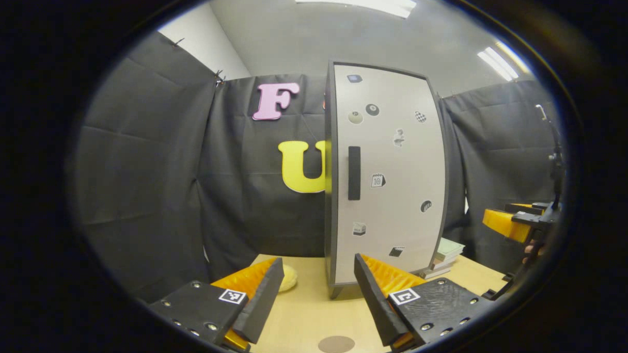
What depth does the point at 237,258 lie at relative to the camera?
2.702ft

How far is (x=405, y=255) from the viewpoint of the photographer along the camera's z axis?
418 millimetres

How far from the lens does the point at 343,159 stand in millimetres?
420

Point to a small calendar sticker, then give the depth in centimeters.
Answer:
[377,180], 41.9 centimeters

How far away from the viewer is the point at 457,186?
852mm

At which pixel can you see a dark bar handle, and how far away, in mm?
(354, 173), 407 mm

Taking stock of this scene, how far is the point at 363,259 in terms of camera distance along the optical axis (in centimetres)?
12.8

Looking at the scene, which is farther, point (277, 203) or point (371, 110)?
point (277, 203)

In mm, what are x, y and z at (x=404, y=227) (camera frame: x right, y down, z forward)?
(269, 176, 420)

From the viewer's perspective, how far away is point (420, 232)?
0.416 metres

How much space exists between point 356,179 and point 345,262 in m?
0.286

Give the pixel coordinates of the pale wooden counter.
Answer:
(309, 313)

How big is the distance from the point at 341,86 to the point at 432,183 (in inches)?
17.20

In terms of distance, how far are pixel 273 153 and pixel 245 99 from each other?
0.498 metres

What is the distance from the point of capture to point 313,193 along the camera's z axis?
0.833 m

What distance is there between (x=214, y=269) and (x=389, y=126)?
48.98 inches

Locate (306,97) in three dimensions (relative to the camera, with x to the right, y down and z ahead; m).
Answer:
(-0.052, -0.576, 0.953)

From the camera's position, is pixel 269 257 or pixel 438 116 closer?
pixel 438 116

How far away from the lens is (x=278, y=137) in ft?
2.915

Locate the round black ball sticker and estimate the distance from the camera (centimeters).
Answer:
[373,109], 42.2 centimeters
